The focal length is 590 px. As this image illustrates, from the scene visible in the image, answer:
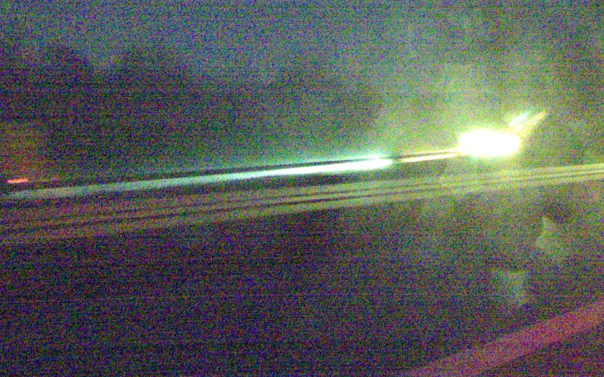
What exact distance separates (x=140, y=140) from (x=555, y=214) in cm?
5708

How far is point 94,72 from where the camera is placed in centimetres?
5947

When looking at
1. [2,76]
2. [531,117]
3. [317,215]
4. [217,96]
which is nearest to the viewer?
[317,215]

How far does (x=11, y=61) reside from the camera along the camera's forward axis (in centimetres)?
5020

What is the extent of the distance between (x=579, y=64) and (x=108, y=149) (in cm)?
4038

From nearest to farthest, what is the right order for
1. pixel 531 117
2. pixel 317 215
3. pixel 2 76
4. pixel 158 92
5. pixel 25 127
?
pixel 317 215 < pixel 25 127 < pixel 531 117 < pixel 2 76 < pixel 158 92

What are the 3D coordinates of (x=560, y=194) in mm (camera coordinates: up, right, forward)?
(-144, 4920, 10741)

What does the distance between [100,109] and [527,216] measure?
50497mm

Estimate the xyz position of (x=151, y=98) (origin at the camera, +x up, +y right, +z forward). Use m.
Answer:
(8.53, -14.46, 59.43)

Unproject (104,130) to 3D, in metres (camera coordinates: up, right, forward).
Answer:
(5.31, -17.93, 57.20)

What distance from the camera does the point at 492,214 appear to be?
8.87m

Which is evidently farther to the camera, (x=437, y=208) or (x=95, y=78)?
(x=95, y=78)

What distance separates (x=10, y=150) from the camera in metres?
31.7

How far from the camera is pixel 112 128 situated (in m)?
57.0

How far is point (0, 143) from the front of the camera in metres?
31.3

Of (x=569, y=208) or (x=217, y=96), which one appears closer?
(x=569, y=208)

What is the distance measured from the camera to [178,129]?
206 ft

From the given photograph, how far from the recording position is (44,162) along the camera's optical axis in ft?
108

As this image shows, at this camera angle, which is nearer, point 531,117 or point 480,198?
point 480,198

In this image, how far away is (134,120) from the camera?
2191 inches

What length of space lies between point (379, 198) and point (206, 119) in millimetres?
52456

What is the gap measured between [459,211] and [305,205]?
2677mm

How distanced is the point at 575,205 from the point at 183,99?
5168 cm
